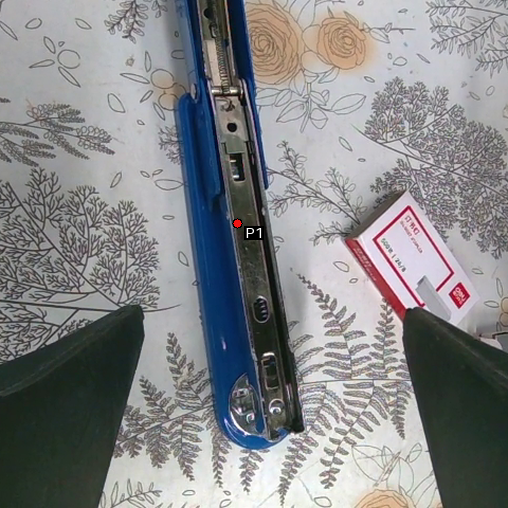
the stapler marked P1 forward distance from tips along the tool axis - 40 millimeters
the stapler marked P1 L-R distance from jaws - left: 14 millimeters
